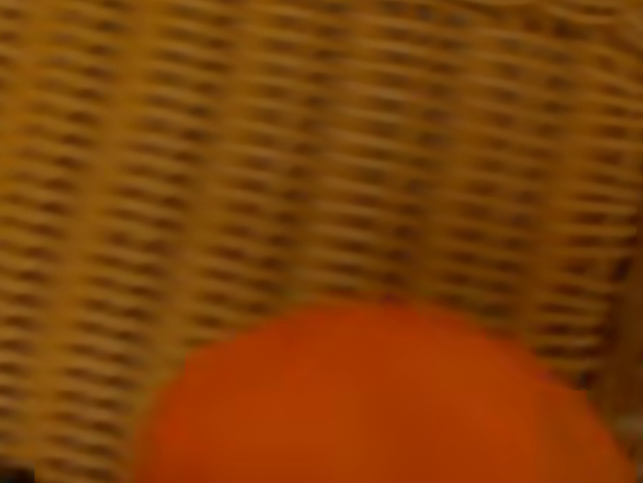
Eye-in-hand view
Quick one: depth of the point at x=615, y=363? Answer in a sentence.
The picture puts the point at x=615, y=363 at a depth of 8.6 inches.

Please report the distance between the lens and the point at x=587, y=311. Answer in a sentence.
The picture puts the point at x=587, y=311 at a depth of 8.6 inches.

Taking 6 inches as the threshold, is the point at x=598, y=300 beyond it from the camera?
yes

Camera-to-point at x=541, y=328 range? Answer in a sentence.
In camera coordinates, the point at x=541, y=328 has a depth of 8.6 inches.

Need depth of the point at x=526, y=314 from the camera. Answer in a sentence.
In this image, the depth of the point at x=526, y=314 is roughly 8.6 inches.

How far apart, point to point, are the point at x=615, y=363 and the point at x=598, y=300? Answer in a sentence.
The 3D distance between the point at x=615, y=363 and the point at x=598, y=300 comes to 0.6 inches.

